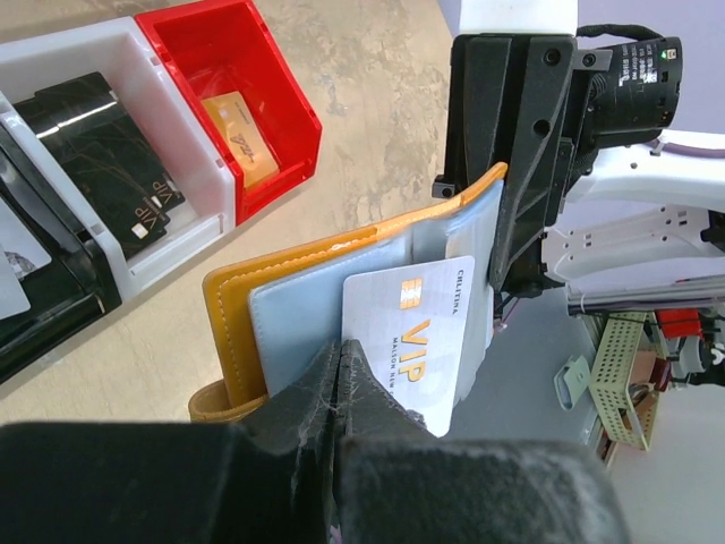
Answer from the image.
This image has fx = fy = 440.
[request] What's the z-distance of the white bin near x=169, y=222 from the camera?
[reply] 39.1 cm.
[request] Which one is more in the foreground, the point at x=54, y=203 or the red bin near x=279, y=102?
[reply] The point at x=54, y=203.
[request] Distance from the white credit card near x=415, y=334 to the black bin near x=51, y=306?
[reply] 31.4 cm.
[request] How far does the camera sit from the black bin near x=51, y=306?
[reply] 33.3 cm.
